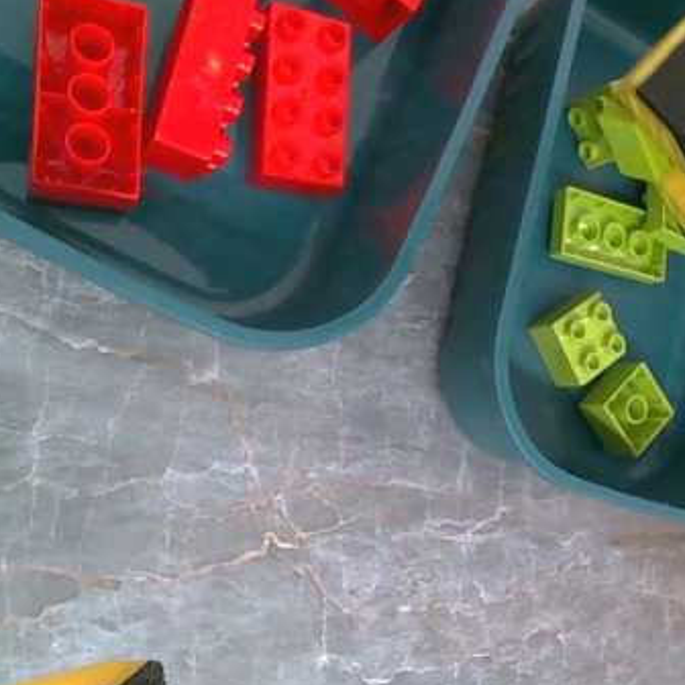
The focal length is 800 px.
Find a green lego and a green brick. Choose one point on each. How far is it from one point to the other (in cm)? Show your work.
Green lego: at (580, 341), depth ≈ 35.3 cm
Green brick: at (602, 237), depth ≈ 37.5 cm
Difference across the image ≈ 5.2 cm
Depth difference = 37.5 − 35.3 = 2.2 cm
Total distance = √(difference across the image² + depth difference²) = √(5.2² + 2.2²) = 5.6 cm
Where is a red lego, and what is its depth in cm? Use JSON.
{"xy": [90, 66], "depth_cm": 25.0}
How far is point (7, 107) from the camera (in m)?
0.26
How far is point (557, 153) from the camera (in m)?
0.37
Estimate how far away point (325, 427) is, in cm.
31.9
